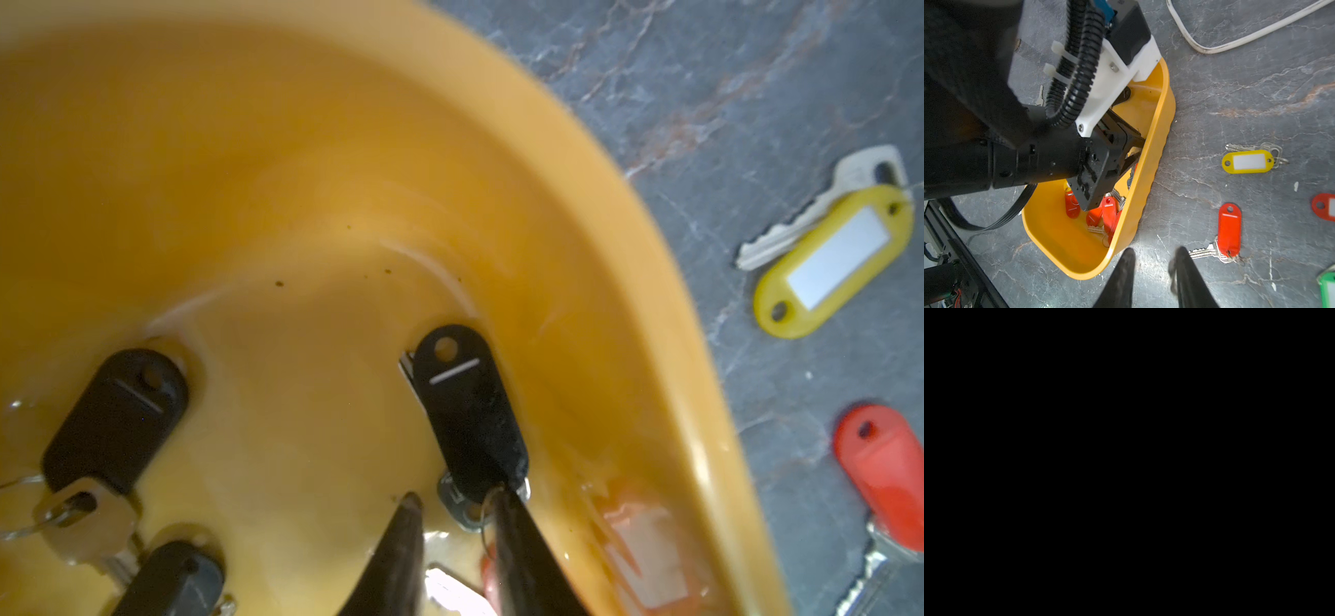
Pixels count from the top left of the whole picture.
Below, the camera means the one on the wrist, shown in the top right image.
lateral move to align with the box at [1079, 247]: 10 centimetres left
approach-axis distance from the jaw tips to the box at [1079, 247]: 8 centimetres
the yellow-tagged key at [1248, 161] side relative to gripper (left/right): right
end effector approach offset of the yellow-tagged key at [1248, 161]: 10 centimetres
